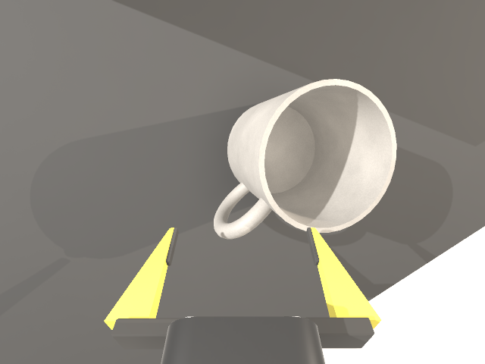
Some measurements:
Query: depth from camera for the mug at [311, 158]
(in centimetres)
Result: 22.9cm
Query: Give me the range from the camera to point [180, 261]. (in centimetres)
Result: 22.3cm
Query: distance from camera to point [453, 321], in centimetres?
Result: 127.6cm
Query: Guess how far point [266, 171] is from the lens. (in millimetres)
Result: 222mm
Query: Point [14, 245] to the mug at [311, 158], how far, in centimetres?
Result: 24.8cm
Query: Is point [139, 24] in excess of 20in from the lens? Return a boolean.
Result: false
